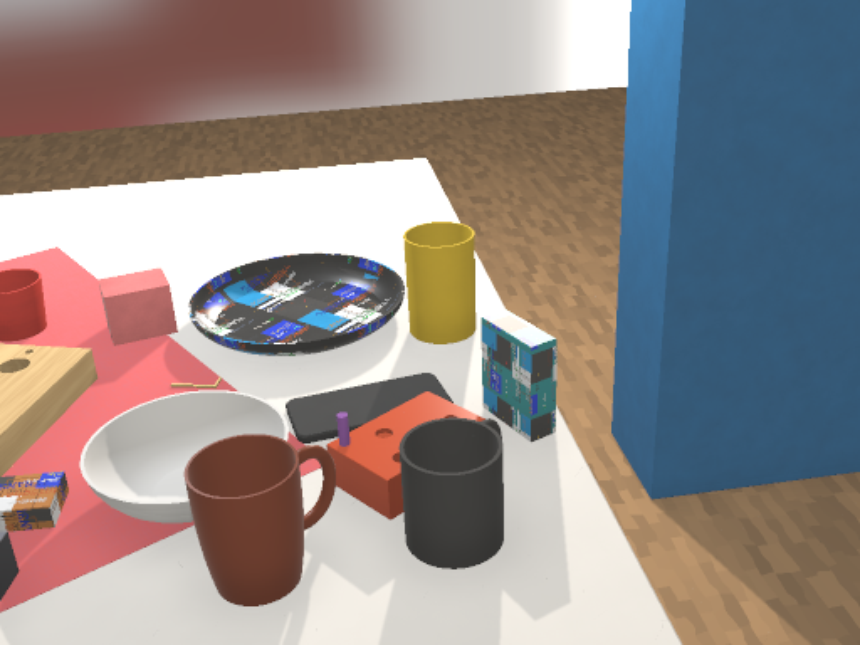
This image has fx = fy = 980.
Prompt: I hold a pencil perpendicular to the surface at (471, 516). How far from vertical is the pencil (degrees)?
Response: 90

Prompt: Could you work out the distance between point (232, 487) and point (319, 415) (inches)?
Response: 7

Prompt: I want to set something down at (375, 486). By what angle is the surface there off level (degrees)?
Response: 89

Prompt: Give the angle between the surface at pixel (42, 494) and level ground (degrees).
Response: 1

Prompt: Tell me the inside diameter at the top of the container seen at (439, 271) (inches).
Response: 3

